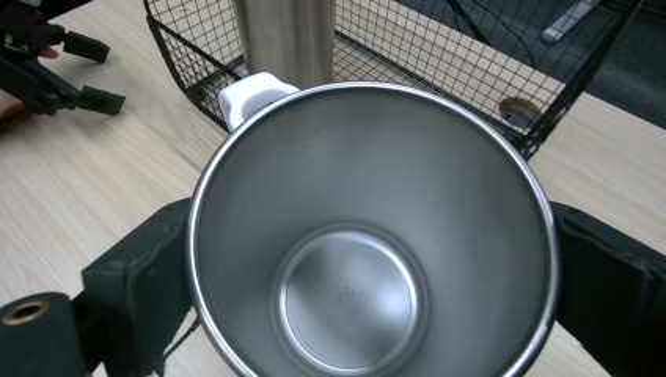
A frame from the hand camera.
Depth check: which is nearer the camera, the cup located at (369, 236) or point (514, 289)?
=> point (514, 289)
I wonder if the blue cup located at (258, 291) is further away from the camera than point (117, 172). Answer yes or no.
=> no blue cup in this image
